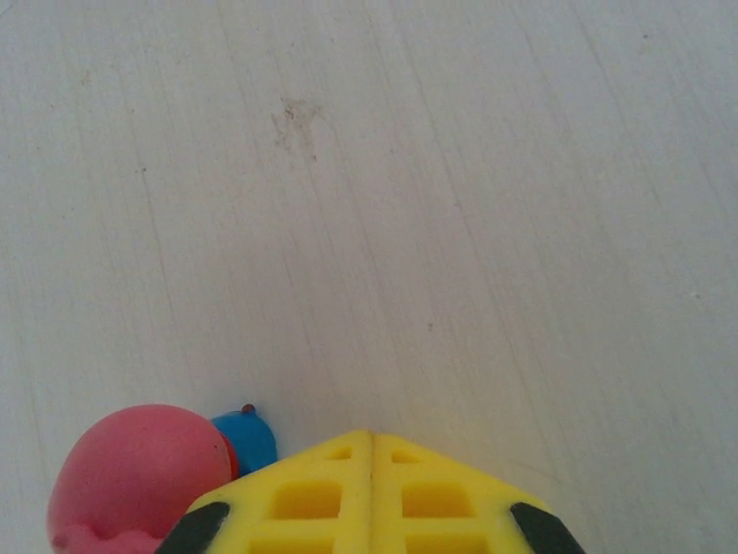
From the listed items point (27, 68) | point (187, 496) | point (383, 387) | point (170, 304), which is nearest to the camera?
point (187, 496)

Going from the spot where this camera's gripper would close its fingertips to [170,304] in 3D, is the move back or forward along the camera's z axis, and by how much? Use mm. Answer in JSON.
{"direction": "forward", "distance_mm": 27}

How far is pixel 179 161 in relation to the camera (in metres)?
0.12

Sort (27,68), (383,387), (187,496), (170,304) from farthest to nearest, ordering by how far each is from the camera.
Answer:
(27,68)
(170,304)
(383,387)
(187,496)

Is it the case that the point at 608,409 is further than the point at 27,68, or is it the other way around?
the point at 27,68

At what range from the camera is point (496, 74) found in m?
0.09

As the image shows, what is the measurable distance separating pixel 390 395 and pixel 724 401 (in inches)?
2.29

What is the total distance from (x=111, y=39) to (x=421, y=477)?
0.15 m

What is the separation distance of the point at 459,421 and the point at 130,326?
93mm

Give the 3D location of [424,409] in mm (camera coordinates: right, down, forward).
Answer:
(11, 26, 93)

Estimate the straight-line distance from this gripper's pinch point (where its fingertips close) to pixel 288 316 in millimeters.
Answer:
36

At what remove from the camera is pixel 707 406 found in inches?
2.92

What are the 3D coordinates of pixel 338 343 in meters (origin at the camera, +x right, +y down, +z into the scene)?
(-0.007, 0.014, 0.101)

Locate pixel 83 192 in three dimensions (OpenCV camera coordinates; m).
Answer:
(-0.086, -0.027, 0.136)

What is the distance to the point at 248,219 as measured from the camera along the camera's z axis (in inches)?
4.38

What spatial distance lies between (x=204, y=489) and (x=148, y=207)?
0.269 feet

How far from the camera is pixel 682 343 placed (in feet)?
0.25

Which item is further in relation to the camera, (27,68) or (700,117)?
(27,68)

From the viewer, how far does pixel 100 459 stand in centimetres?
7.1

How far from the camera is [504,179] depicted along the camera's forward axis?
88 millimetres

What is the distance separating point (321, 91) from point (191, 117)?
0.04m

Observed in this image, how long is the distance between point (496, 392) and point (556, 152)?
47mm

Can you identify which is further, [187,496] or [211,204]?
[211,204]

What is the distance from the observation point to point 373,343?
0.10 m

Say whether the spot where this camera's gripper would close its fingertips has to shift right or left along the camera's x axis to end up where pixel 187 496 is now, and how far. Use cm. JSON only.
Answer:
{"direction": "left", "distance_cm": 3.0}

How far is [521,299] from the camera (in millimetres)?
86

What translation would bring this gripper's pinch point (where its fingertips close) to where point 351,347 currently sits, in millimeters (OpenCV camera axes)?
(-4, -21, 6)
